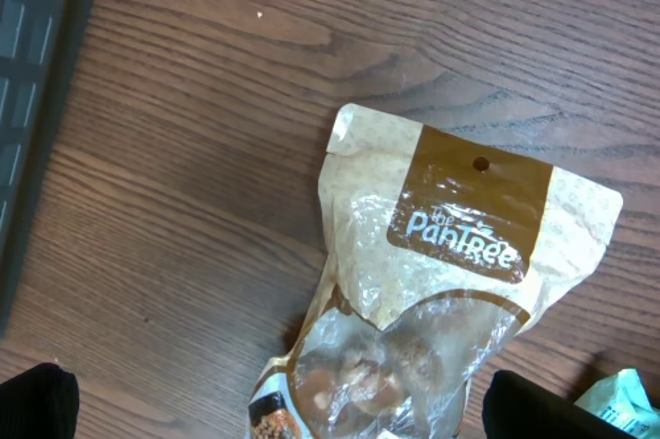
Query: What's the straight-line gap from fingertip to the teal packet?
Result: 22.9 centimeters.
